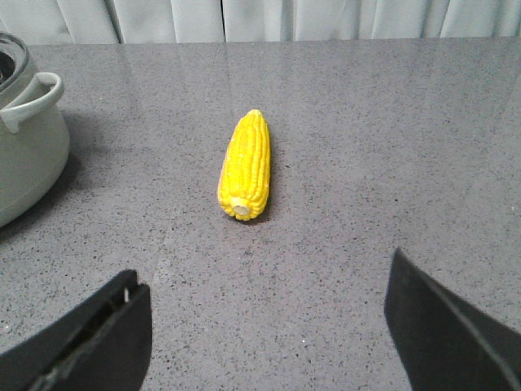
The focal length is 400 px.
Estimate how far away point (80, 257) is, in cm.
38.8
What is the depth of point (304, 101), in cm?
58.4
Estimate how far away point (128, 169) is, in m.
0.484
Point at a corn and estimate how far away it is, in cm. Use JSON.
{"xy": [242, 191], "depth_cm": 38.6}
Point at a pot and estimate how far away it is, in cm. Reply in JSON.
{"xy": [33, 128], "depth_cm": 39.2}
